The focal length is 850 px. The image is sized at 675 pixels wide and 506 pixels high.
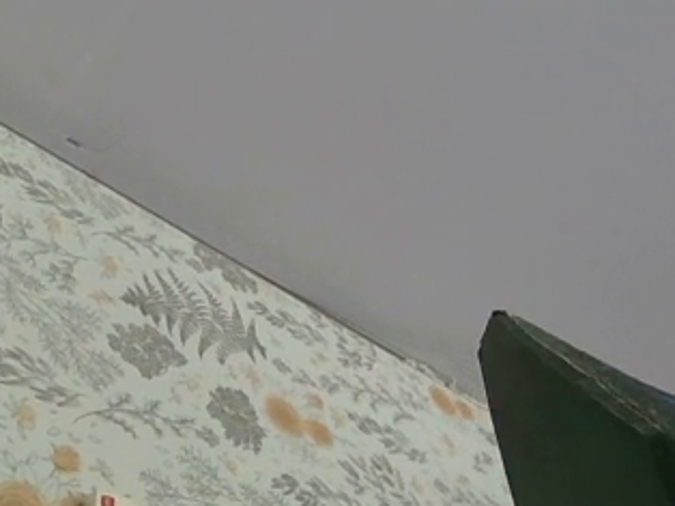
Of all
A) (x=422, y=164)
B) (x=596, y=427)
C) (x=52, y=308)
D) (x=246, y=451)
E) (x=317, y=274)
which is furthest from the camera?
(x=317, y=274)

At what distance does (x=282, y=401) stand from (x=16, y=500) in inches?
11.67

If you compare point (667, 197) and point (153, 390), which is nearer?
point (153, 390)

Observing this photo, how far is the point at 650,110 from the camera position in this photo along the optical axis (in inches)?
33.89

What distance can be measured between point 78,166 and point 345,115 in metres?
0.259

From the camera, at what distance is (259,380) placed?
72.8cm

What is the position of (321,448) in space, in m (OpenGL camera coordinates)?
(-0.015, -0.166, -0.723)

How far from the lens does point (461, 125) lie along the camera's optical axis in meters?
0.835

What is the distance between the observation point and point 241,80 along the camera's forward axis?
0.765m

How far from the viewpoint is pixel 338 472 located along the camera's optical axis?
0.717 meters

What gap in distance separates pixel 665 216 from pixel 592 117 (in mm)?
165

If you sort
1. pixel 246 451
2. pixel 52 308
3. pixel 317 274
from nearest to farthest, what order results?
pixel 52 308
pixel 246 451
pixel 317 274

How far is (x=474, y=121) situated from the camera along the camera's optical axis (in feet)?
2.737

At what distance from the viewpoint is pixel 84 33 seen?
0.711m

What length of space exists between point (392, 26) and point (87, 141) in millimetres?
300

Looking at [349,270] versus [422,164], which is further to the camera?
[349,270]

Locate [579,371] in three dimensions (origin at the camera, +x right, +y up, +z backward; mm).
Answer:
(32, -16, -116)

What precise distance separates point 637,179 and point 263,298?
0.409m

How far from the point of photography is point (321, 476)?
2.283 ft

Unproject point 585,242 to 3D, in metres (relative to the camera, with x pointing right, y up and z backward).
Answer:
(0.267, 0.012, -0.949)

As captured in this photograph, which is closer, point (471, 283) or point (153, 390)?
point (153, 390)

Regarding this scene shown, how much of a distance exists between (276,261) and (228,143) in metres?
0.152

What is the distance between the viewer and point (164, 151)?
0.794 m
